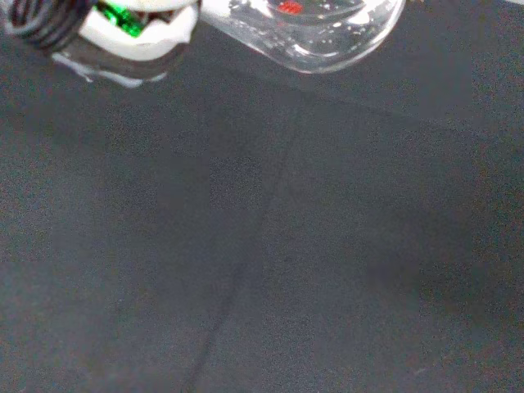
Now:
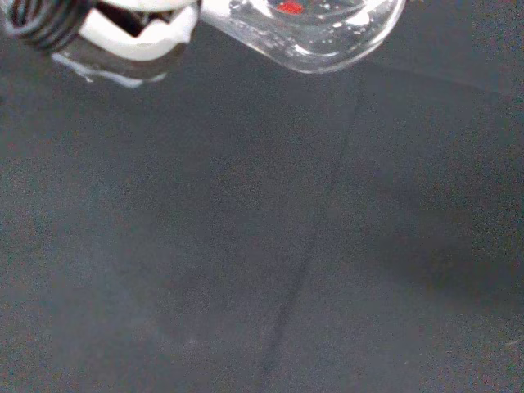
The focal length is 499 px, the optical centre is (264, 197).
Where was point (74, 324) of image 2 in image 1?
out of view
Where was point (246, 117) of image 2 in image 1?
[183, 145]
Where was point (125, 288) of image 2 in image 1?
[48, 320]
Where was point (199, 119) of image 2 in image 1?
[135, 146]
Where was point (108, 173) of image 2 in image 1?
[39, 202]
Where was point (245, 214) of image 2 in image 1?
[174, 243]
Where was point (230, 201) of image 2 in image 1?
[160, 229]
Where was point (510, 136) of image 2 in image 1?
[434, 164]
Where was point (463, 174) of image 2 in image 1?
[386, 202]
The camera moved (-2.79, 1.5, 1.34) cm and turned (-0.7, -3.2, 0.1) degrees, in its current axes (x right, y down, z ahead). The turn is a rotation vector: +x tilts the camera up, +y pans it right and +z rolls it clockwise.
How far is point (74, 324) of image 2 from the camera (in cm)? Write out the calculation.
Match in image 1: out of view, so can't triangulate
Estimated depth: about 25.5 cm
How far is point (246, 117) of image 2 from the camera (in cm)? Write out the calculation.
Match in image 1: (183, 145)
Lens distortion: small
Without the rotation = (183, 145) rotated by (0.7, 3.2, -0.1) degrees = (211, 139)
Disparity in x = 211 - 246 = -35 px
Pixels from centre = 211 - 264 = -53 px
Depth = (focal length * move right - pixels from centre * move ahead) / disparity = (499 * (-2.79) - (-53) * 1.34) / (-35) = (-1392.21 - (-71.02)) / (-35) = -1321.19 / (-35) = 37.7 cm
